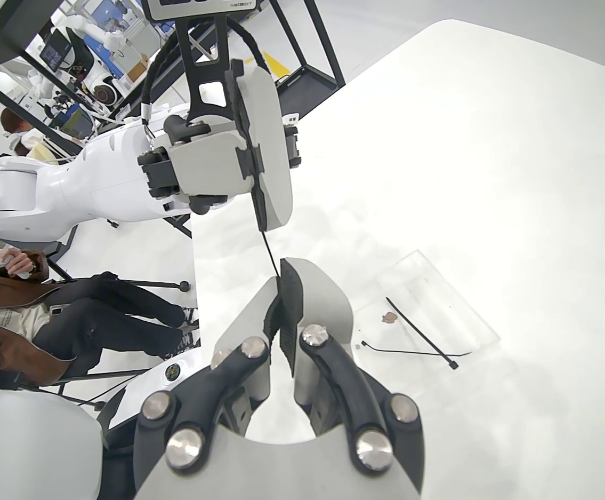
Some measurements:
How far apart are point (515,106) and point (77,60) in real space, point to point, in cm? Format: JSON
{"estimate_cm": 227.6}
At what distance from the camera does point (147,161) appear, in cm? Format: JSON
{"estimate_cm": 12.2}
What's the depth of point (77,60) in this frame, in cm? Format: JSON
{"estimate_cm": 146.1}
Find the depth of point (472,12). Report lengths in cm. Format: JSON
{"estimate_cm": 133.2}
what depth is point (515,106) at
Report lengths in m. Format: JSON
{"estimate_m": 0.297}
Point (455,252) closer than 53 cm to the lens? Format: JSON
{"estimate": true}
